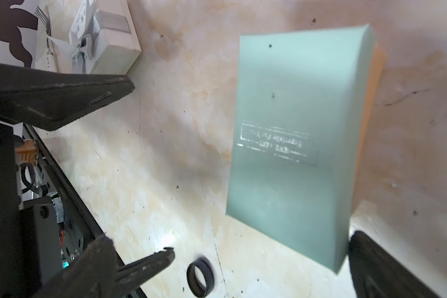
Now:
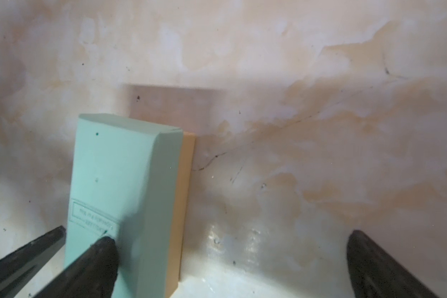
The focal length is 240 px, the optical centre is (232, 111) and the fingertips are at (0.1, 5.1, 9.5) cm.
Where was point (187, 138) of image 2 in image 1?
[379, 58]
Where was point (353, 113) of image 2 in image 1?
out of view
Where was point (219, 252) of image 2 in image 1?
[394, 197]
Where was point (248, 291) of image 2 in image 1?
[430, 247]
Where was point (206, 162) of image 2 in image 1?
[396, 98]
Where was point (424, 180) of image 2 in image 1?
out of view
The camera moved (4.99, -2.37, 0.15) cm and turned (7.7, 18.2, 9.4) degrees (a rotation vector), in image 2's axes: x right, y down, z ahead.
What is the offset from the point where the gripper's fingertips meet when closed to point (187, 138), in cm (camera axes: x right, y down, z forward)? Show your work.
In image 1: (379, 58)
Lens distortion: small
With the camera's turn undone = (379, 58) rotated by (-7.7, -18.2, -9.4) degrees = (281, 81)
Disparity in x = 281 - 187 = 94 px
Pixels from centre = 281 - 232 = 49 px
Depth = (focal length * move right - pixels from centre * move ahead) / disparity = (240 * 4.99 - 49 * 0.15) / 94 = (1197.6 - 7.35) / 94 = 1190.25 / 94 = 12.7 cm
Right of the camera = (x - centre x) * depth / focal length = (187 - 232) * 12.7 / 240 = -2.4 cm
Down from the camera = (y - centre y) * depth / focal length = (138 - 111) * 12.7 / 240 = 1.4 cm
From the fingertips = (right, down, depth) - fingertips = (-2.4, 1.4, 12.7) - (0.1, 5.1, 9.5) = (-2.5, -3.7, 3.2) cm
Is that point where the fingertips would close? no
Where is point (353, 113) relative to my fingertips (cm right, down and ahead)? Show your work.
In image 1: out of view, so can't triangulate
Estimated depth: about 10.1 cm
Right of the camera = (x - centre x) * depth / focal length = (353 - 232) * 10.1 / 240 = 5.1 cm
Down from the camera = (y - centre y) * depth / focal length = (113 - 111) * 10.1 / 240 = 0.1 cm
From the fingertips = (right, down, depth) - fingertips = (5.1, 0.1, 10.1) - (0.1, 5.1, 9.5) = (5.0, -5.0, 0.6) cm
Is that point where the fingertips would close? no
